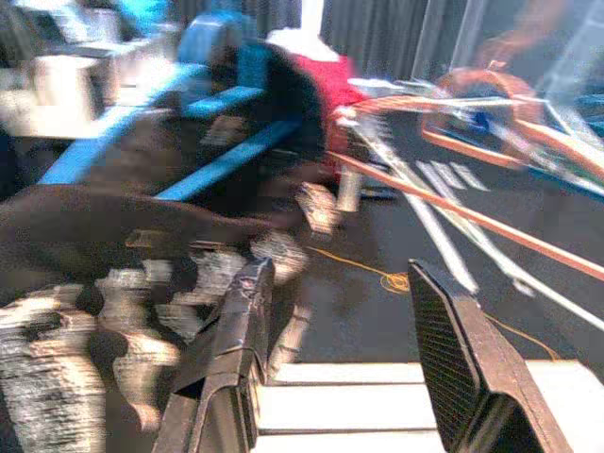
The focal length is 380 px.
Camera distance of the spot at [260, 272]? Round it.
~10cm.
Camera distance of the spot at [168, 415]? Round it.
~6cm.
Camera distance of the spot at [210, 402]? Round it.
~7cm.
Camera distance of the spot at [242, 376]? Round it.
~7cm.
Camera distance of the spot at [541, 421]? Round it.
~6cm.
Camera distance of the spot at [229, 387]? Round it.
~7cm.
